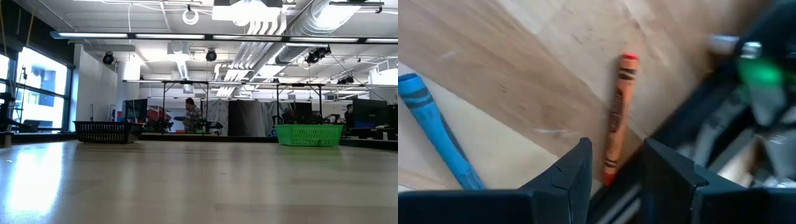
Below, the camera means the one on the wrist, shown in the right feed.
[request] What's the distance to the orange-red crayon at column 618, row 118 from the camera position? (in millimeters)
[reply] About 130 mm.
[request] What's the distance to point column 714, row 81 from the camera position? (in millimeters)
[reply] About 144 mm.
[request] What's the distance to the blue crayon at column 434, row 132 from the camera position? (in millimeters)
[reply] About 94 mm.
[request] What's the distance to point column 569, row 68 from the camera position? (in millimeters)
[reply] About 110 mm.
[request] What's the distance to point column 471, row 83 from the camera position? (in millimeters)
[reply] About 96 mm.
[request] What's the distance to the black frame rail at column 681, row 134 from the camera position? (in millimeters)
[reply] About 141 mm.
